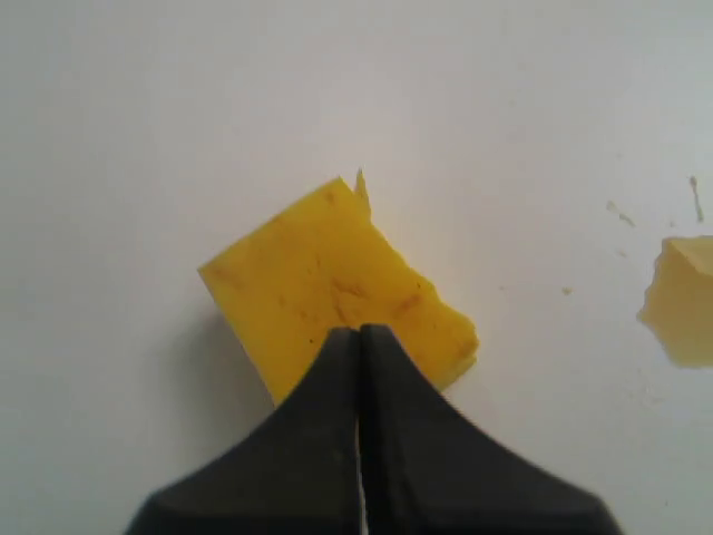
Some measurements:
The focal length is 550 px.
Operator: Which way should the wrist shift in the image, right or left, to go from hovering above the spill to hovering above the sponge?
Robot: left
Operator: In a mirror-image copy of this picture, where would the sponge be relative to the spill: left or right?
Robot: right
